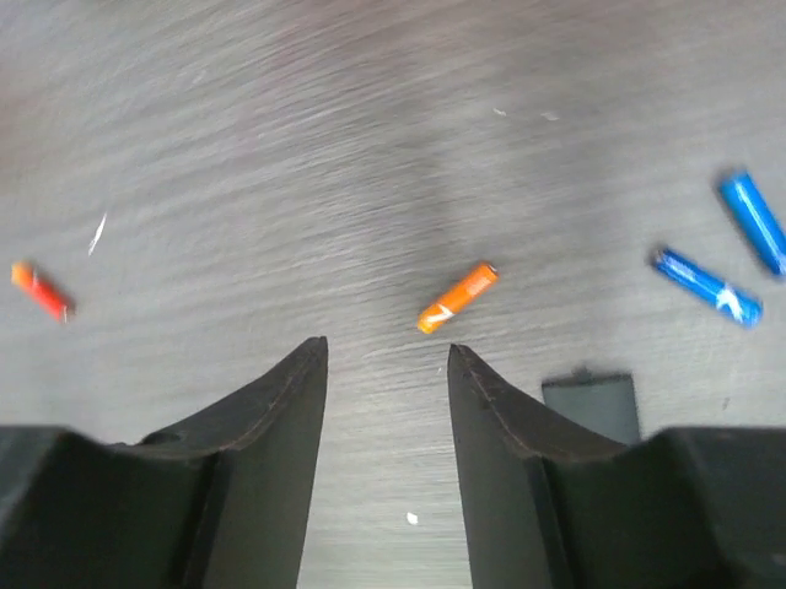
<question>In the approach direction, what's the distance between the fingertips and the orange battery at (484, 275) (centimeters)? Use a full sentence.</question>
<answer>In the pointing direction, the distance still to close between the jaws and the orange battery at (484, 275) is 6.1 cm.</answer>
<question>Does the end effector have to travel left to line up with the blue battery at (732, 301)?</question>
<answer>No.</answer>
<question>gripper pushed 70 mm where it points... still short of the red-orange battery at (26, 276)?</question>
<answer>Yes.</answer>
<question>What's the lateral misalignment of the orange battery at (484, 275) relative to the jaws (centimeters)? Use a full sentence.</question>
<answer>Laterally, the orange battery at (484, 275) lies away from the gripper tips by 4.2 cm to the right.</answer>
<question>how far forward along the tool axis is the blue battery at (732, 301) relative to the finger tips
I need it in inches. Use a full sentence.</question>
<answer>In the gripper's forward direction, the gap from the tips to the blue battery at (732, 301) measures 1.4 in.</answer>
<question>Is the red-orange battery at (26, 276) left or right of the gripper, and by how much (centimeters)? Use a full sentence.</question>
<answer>The left/right gap between the gripper fingers and the red-orange battery at (26, 276) measures 22.1 cm to the left.</answer>
